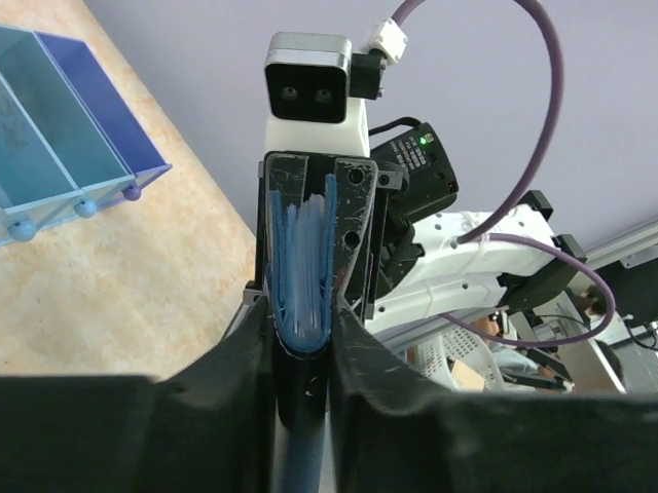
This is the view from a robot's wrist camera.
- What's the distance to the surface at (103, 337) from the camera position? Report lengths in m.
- 0.400 m
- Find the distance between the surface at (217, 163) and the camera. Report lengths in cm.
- 78.3 cm
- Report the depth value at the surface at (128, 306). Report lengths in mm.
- 445 mm
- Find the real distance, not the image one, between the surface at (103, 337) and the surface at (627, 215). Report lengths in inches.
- 31.5 in
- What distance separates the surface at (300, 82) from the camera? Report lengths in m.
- 0.225 m
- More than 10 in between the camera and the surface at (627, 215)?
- yes
